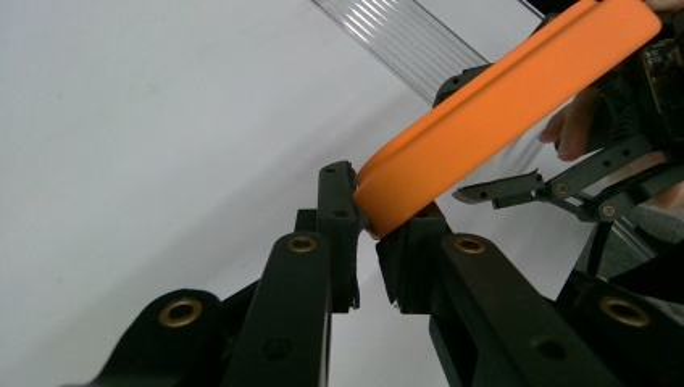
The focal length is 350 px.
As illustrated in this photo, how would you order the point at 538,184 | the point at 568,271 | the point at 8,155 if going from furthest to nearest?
1. the point at 568,271
2. the point at 8,155
3. the point at 538,184

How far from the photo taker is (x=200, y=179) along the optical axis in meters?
0.262

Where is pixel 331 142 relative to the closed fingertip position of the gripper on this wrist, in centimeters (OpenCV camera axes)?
(-1.9, -4.6, 18.8)

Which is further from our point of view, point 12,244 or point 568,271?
point 568,271

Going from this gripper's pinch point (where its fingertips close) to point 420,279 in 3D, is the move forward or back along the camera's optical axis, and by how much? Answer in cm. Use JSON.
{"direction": "back", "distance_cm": 2.4}

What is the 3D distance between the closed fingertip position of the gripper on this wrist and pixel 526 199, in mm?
106

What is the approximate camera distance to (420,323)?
0.260 meters

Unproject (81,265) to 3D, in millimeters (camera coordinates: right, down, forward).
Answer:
(-167, 46, 222)

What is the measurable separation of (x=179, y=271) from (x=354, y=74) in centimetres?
22.8

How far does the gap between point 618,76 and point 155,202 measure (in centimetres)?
28.9

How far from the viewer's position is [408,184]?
90 millimetres

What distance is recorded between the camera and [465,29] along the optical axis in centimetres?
39.7

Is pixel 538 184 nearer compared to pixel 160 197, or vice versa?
pixel 538 184

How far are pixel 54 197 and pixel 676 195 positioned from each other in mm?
373

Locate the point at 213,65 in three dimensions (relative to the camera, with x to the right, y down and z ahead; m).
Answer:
(-0.111, -0.111, 0.302)

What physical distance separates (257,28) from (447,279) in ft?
1.063

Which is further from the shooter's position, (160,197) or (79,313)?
(160,197)

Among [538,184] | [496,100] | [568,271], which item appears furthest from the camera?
[568,271]

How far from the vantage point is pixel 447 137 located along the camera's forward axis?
87 mm

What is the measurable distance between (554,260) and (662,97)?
0.183 meters

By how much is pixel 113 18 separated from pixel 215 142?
14.6 cm

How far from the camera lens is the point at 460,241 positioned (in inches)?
3.16

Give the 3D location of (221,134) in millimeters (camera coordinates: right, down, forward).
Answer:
(-96, -47, 279)

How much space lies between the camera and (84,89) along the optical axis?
0.267m

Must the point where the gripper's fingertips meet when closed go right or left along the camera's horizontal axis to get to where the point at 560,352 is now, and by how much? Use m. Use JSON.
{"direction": "right", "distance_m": 0.022}

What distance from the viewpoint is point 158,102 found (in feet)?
0.908

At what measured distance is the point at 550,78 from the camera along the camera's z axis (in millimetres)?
84
